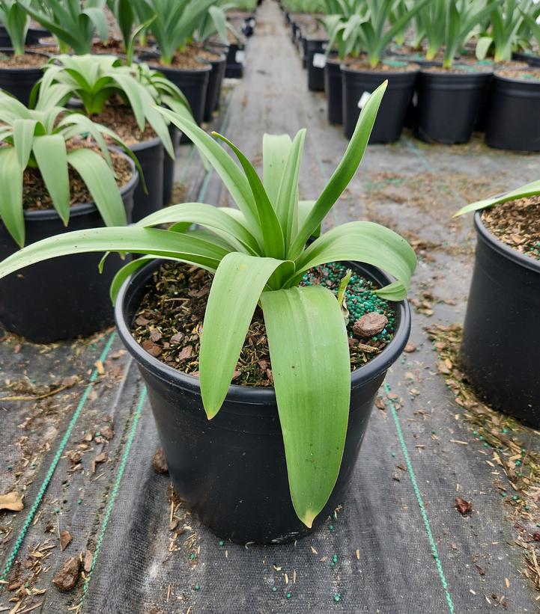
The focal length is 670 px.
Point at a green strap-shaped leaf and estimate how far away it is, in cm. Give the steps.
Position in the image: (310, 390)
Edges: (303, 289), (310, 526)
Apparent span = sqrt((310 - 303)^2 + (526 - 289)^2) = 237 px
Physical span: about 20.3 cm
Distance = focal length * physical span / apparent span = 670 * 20.3 / 237 = 57.4 cm
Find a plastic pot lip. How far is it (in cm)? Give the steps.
Position in the image: (249, 391)
Edges: (121, 339), (398, 355)
Apparent span = sqrt((398 - 121)^2 + (355 - 339)^2) = 277 px
Physical span: about 26.1 cm
Distance = focal length * physical span / apparent span = 670 * 26.1 / 277 = 63.1 cm
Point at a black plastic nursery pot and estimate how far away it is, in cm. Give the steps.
Position in the image: (243, 435)
Edges: (151, 404), (351, 471)
Apparent span = sqrt((351 - 151)^2 + (471 - 404)^2) = 211 px
Physical span: about 21.6 cm
Distance = focal length * physical span / apparent span = 670 * 21.6 / 211 = 68.6 cm
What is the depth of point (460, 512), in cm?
79.8
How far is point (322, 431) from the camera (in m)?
0.568
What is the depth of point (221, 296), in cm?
57.7
